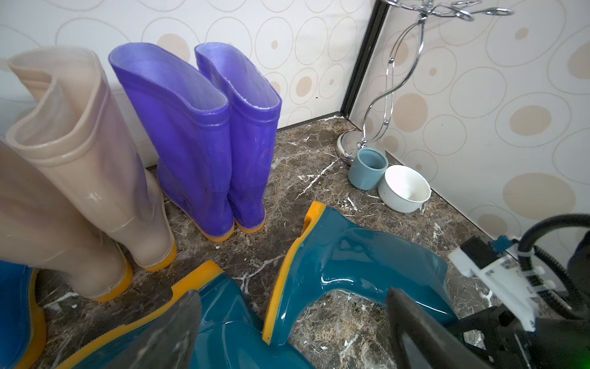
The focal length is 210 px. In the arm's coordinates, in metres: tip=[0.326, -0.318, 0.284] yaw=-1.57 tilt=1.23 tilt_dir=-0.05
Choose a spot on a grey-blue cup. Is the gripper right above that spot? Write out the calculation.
Grey-blue cup: at (367, 168)
Going straight down, the gripper lands at: (266, 359)
Offset right in the picture ≈ 0.200 m
Offset up in the picture ≈ 0.318 m
Picture right, in the arm's axes = (cos(yaw), sin(yaw)) = (cos(-1.57), sin(-1.57)) = (0.001, -1.000)
Picture up, in the arm's axes = (-sin(yaw), cos(yaw)) = (1.000, 0.001)
Move = offset right × picture right + offset up × picture up = 0.200 × (0.001, -1.000) + 0.318 × (1.000, 0.001) = (0.318, -0.200) m
New position = tip + move = (0.326, -0.318) + (0.318, -0.200) = (0.644, -0.518) m
Distance to move = √(0.318² + (-0.200)²) = 0.376 m
Lined up (within 0.02 m)? 0.376 ≥ 0.02, so no
